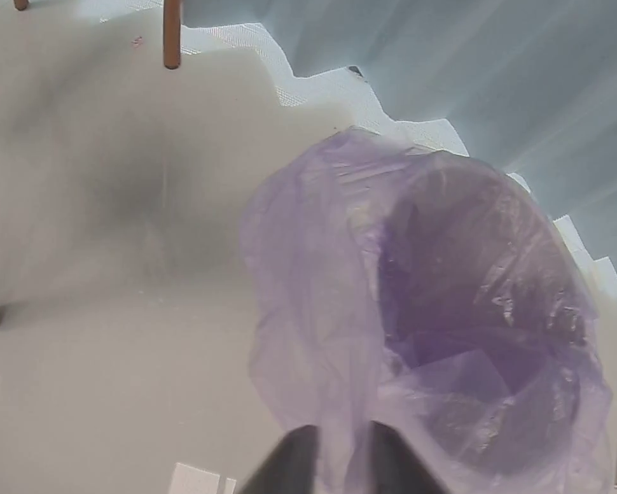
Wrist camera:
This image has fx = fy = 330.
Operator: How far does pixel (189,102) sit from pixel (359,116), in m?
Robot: ~0.287 m
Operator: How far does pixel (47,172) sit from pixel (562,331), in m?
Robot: ~0.557 m
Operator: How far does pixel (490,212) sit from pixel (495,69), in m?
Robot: ~0.398 m
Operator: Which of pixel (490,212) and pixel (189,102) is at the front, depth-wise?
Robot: I'd say pixel (490,212).
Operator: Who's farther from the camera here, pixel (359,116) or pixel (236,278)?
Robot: Pixel (359,116) is more distant.
